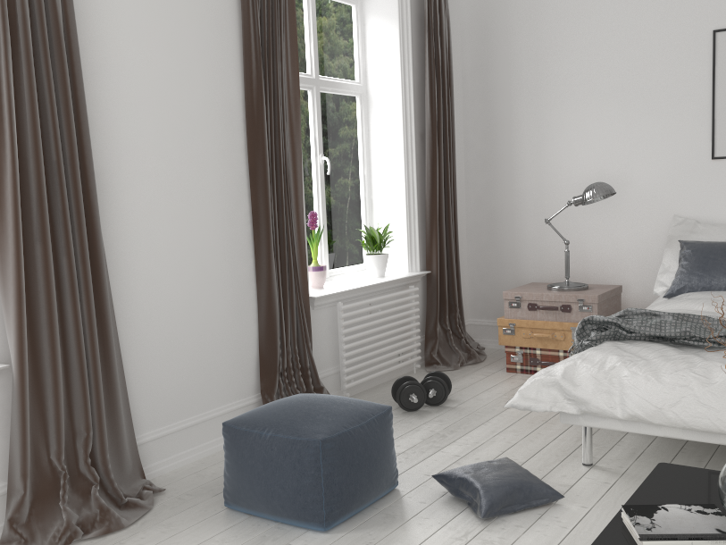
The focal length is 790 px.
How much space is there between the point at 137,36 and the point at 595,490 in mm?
2767

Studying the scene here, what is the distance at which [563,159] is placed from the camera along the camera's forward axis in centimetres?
567

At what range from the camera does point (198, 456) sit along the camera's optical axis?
3856 mm

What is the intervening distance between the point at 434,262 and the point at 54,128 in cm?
306

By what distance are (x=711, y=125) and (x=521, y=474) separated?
3.09 meters

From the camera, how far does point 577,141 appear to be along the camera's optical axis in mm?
5595

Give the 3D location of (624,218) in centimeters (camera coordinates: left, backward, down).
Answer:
(-182, -546, -37)

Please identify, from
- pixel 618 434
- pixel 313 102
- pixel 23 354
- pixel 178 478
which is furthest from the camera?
pixel 313 102

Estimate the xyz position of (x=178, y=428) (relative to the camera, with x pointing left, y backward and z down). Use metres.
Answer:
(0.87, -3.76, 0.74)

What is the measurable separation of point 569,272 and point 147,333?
2869mm

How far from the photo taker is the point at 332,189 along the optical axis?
5.33 m

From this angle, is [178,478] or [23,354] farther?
[178,478]

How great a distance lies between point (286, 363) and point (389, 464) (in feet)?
4.04

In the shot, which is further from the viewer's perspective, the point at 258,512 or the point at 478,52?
the point at 478,52

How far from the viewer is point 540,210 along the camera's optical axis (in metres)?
5.81

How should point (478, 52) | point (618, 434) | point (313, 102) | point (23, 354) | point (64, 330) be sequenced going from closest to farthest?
point (23, 354)
point (64, 330)
point (618, 434)
point (313, 102)
point (478, 52)

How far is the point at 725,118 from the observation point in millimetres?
5027

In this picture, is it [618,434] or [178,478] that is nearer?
[178,478]

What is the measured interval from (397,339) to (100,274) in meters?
2.54

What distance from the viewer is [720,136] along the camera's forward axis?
199 inches

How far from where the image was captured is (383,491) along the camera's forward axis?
10.5 feet

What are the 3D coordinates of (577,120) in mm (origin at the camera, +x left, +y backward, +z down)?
(-1513, -5579, -1074)

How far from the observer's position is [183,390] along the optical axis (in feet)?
12.5
